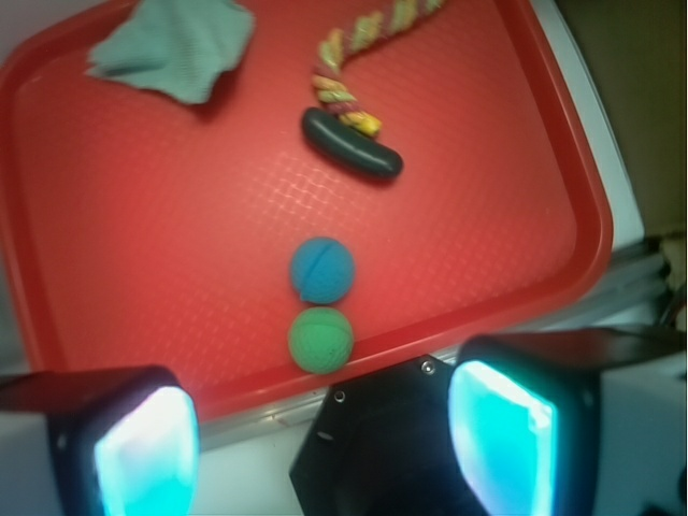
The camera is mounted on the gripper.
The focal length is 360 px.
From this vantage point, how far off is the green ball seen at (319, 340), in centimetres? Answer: 20.2
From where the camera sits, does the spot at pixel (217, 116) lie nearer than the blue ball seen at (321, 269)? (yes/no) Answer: no
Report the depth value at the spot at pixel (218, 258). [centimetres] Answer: 23.9
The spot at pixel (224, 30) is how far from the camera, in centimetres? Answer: 22.6
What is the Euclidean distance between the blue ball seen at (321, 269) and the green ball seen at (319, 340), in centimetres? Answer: 4.1
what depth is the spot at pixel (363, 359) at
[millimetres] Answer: 225
